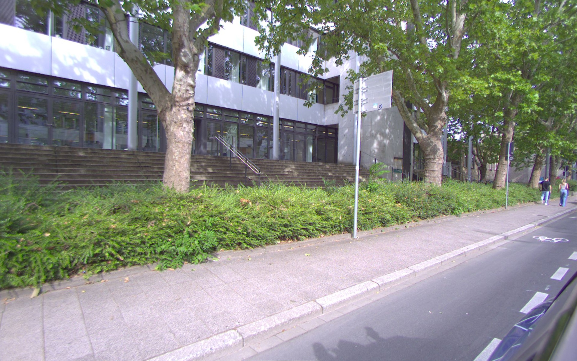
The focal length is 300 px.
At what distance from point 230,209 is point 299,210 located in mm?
1414

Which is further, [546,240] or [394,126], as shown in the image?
[394,126]

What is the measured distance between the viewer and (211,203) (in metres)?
5.03

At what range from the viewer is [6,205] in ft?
10.7

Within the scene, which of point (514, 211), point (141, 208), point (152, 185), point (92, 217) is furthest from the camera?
point (514, 211)

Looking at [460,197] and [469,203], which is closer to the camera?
[460,197]

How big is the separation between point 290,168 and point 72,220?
12680mm

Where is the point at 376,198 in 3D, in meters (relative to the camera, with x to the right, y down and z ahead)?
(2.54, 0.57, 8.24)

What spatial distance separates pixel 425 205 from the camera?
30.9ft

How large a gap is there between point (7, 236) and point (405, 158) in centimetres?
2482

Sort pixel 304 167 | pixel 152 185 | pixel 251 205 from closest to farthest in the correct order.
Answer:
pixel 152 185 < pixel 251 205 < pixel 304 167

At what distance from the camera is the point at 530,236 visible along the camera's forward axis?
27.1 ft

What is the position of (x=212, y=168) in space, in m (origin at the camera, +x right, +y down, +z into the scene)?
(-3.10, -0.36, 12.73)

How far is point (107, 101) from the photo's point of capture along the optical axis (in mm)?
15276

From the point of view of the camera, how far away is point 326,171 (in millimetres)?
17762

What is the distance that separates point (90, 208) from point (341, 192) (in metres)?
6.10

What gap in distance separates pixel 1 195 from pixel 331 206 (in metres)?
5.55

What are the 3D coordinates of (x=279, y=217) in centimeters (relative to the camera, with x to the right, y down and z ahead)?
(-10, 74, 563)

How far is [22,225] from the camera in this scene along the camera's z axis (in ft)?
11.2

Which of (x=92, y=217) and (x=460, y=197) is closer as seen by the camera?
(x=92, y=217)

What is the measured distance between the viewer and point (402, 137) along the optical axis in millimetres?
23761

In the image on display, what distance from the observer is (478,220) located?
33.3ft

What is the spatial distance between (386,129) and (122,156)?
17.9m
